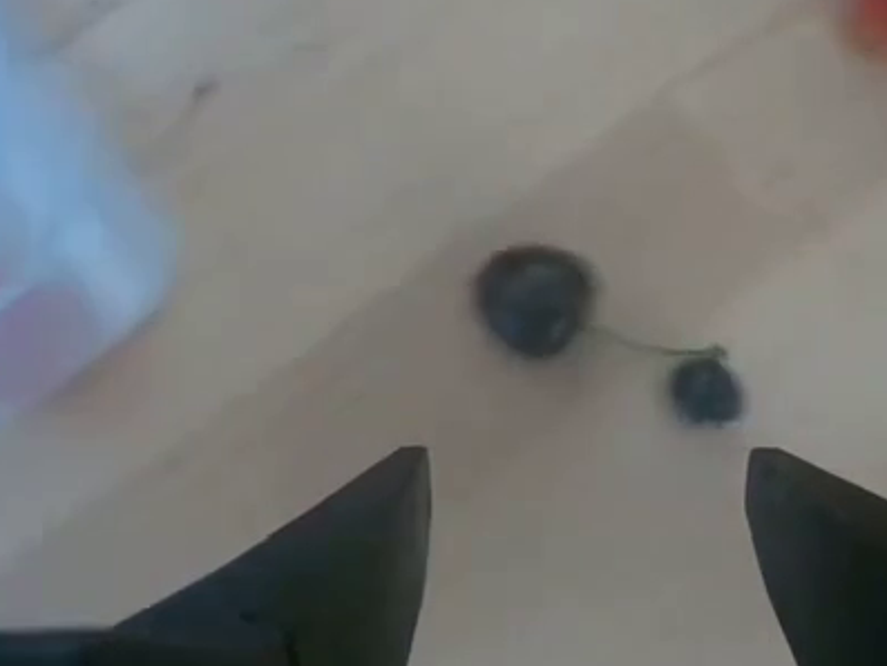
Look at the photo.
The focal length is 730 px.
Operator: Work out whether, in its camera frame, the gripper shifts up or down to point straight at the dark berry @ (x=535, y=287). Use a full sentence.
Robot: From the wrist cam's viewpoint, getting the tool on the dark berry @ (x=535, y=287) means going up.
Operator: Forward distance along the gripper's axis, fingertips to the dark berry @ (x=535, y=287)? No need to be exact. Use a full sentence.
Robot: In the pointing direction, the distance still to close between the jaws and the dark berry @ (x=535, y=287) is 6cm.
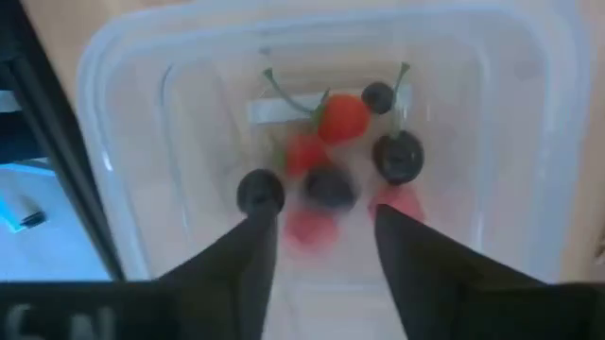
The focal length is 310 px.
Operator: Work out whether, in its camera frame, the gripper shifts up or down to point straight at the red strawberry @ (x=345, y=114). Use a full sentence.
Robot: From the wrist cam's viewpoint, getting the tool on the red strawberry @ (x=345, y=114) means going up.
Operator: Forward distance along the gripper's axis, fingertips to the red strawberry @ (x=345, y=114)? No need to be exact. Use a full sentence.
Robot: In the pointing direction, the distance still to close between the jaws and the red strawberry @ (x=345, y=114) is 5cm.
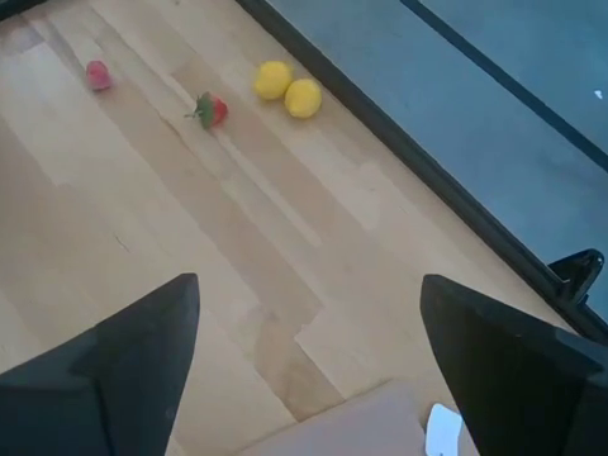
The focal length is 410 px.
Operator: Work out whether, in its camera frame, the gripper shifts up or down to point straight at the small strawberry @ (x=212, y=108). Use a full sentence.
Robot: From the wrist cam's viewpoint, getting the tool on the small strawberry @ (x=212, y=108) means going up.
Operator: Forward distance along the gripper's axis, fingertips to the small strawberry @ (x=212, y=108)? No need to be exact. Use a full sentence.
Robot: In the pointing direction, the distance still to close between the jaws and the small strawberry @ (x=212, y=108) is 40cm.
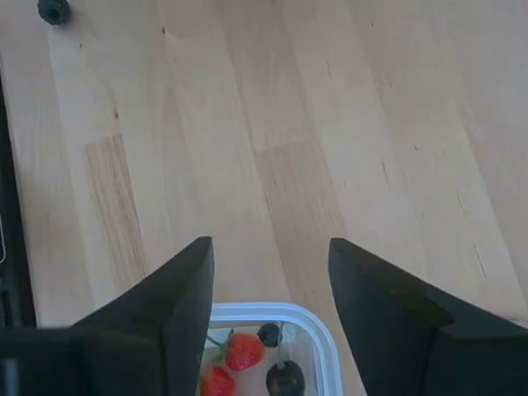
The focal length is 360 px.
Operator: Work out whether, in its camera frame, the gripper shifts up or down to point straight at the red strawberry @ (x=245, y=347). Use a full sentence.
Robot: From the wrist cam's viewpoint, getting the tool on the red strawberry @ (x=245, y=347) means going down.
Operator: Forward distance along the gripper's axis, fingertips to the red strawberry @ (x=245, y=347)? No need to be exact. Use a full sentence.
Robot: In the pointing direction, the distance still to close between the jaws and the red strawberry @ (x=245, y=347) is 8cm.
